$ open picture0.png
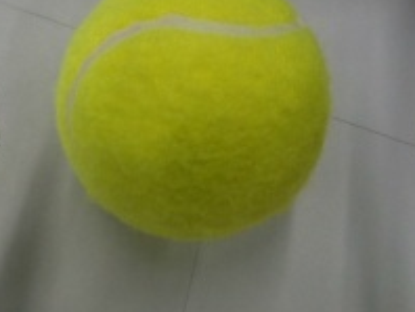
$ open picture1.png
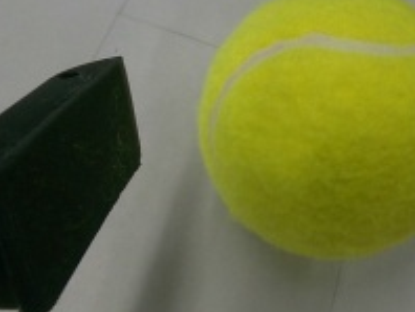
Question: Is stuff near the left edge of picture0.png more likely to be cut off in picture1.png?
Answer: no

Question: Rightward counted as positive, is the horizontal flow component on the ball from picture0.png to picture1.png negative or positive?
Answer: positive

